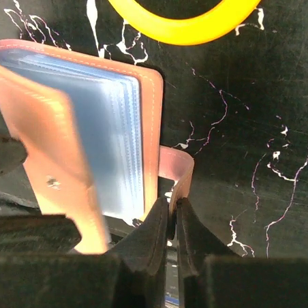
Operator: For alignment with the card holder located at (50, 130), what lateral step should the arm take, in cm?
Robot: left: 4.9 centimetres
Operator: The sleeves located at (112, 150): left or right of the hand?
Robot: left
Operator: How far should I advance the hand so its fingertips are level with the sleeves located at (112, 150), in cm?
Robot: approximately 2.6 centimetres
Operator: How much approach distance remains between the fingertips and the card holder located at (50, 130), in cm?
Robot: approximately 0.8 centimetres
